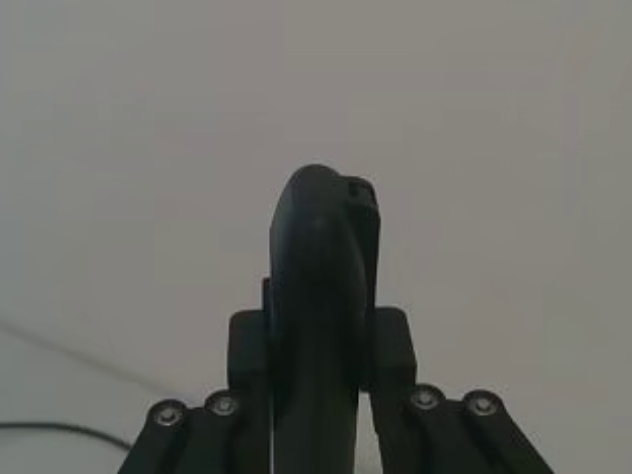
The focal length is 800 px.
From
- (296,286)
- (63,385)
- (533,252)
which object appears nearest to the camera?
(296,286)

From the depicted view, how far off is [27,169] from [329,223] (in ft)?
2.215

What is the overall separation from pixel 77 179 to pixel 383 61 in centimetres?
34.1

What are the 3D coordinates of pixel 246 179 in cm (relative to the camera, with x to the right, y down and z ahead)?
(-5.4, -4.4, 60.5)

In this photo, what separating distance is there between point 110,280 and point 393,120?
34.0 centimetres

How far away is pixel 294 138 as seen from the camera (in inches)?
22.37

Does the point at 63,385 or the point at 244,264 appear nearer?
the point at 244,264

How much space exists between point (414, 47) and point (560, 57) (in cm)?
9.2

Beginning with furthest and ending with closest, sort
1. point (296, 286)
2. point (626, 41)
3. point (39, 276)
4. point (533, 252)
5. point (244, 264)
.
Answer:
1. point (39, 276)
2. point (244, 264)
3. point (533, 252)
4. point (626, 41)
5. point (296, 286)

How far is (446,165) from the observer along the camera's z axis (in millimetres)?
506

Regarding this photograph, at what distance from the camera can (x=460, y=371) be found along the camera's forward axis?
54.0 cm

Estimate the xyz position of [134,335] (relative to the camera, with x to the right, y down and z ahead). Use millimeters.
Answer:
(-166, 89, 730)

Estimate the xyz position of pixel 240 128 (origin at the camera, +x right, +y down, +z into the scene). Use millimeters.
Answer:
(-58, -82, 596)

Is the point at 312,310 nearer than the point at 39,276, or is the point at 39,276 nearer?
the point at 312,310

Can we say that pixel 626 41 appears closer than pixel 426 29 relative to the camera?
Yes

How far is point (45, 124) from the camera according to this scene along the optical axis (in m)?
0.729

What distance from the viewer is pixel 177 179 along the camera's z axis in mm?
647

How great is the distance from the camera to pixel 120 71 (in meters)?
0.655

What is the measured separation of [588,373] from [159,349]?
378 mm

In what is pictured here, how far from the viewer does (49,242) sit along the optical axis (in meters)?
0.769

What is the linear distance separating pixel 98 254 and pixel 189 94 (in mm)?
200

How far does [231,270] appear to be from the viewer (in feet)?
2.091

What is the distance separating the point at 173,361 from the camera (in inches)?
27.82
